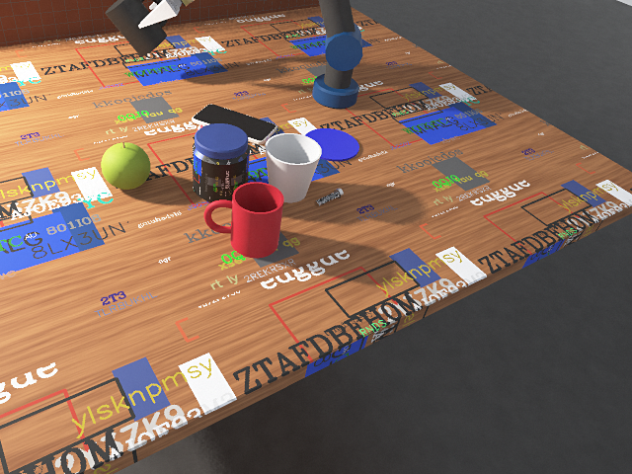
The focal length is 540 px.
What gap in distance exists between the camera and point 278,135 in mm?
819

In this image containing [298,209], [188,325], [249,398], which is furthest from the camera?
[298,209]

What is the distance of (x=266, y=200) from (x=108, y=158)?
0.776 ft

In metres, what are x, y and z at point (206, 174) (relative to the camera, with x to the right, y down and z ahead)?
(-0.156, -0.090, 0.764)

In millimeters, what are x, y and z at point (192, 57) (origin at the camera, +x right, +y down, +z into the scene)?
(-267, -386, 1152)

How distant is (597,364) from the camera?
5.431 ft

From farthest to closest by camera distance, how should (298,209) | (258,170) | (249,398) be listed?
(258,170) > (298,209) > (249,398)

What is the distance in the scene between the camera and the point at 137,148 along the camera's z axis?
0.775 metres

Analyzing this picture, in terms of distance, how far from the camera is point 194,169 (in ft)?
2.563

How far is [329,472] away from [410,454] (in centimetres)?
21.2

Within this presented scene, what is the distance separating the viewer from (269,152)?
30.74 inches

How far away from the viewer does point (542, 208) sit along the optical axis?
90.8 centimetres

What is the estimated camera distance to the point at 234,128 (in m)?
0.787

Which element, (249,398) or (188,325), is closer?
(249,398)

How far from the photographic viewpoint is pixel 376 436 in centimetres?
137.2

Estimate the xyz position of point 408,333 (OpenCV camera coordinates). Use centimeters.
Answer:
(27.4, 28.7, 163.8)

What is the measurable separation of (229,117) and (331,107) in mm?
208

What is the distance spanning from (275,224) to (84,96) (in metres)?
0.524

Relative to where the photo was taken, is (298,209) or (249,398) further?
(298,209)

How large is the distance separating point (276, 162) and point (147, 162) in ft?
0.626

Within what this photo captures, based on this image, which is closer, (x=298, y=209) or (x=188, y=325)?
(x=188, y=325)

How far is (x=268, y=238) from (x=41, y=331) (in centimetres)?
29.2

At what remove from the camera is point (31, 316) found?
606 mm
